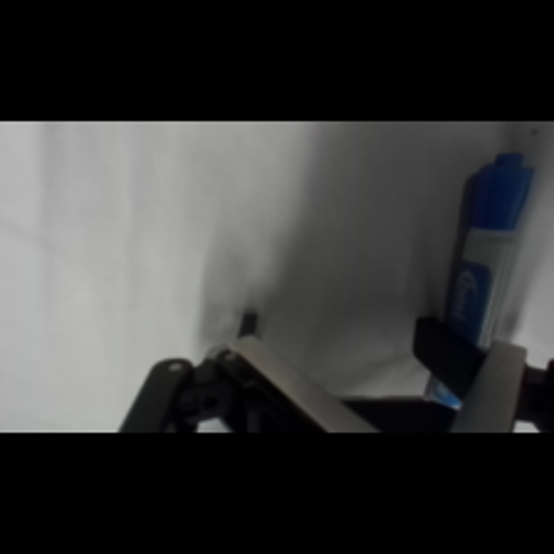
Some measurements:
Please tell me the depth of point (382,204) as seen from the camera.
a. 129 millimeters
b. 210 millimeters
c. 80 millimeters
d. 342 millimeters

a

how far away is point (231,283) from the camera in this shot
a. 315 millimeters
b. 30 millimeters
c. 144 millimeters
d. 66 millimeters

c

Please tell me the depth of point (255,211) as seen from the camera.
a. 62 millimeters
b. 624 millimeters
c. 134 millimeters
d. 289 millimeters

c

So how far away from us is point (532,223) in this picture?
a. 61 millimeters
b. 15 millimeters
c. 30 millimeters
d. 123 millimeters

d

